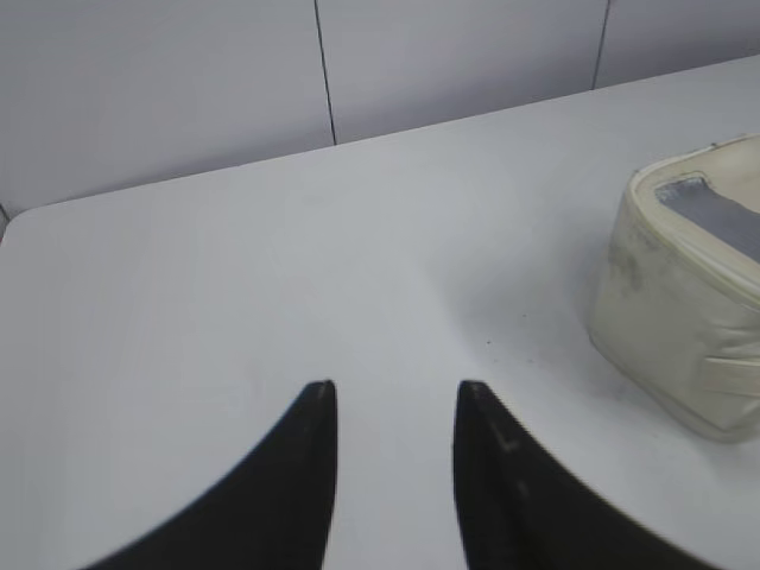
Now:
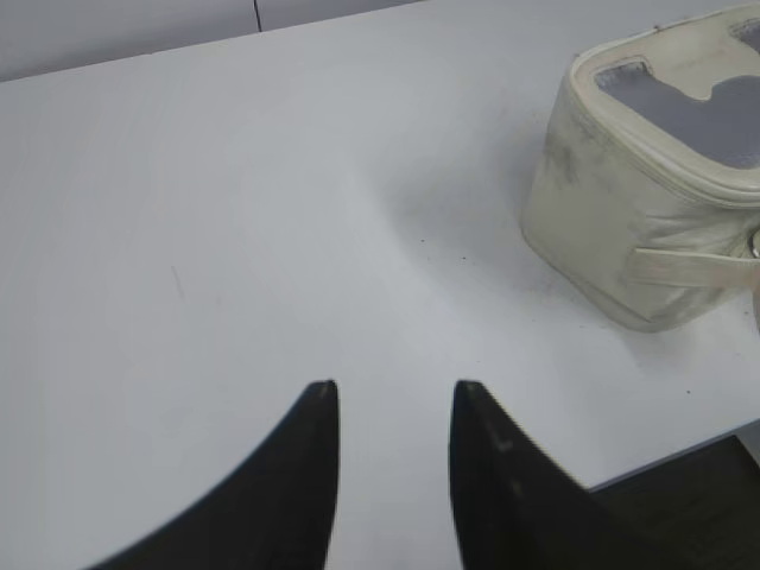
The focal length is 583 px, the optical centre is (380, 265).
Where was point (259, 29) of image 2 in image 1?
[334, 142]
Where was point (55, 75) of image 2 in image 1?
[155, 186]
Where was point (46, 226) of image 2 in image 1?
[141, 322]
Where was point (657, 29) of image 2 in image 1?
[714, 146]
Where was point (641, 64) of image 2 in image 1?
[700, 179]
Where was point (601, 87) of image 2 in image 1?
[662, 201]
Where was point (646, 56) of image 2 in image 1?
[705, 172]
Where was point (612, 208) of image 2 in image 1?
[679, 316]
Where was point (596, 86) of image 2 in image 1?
[657, 200]
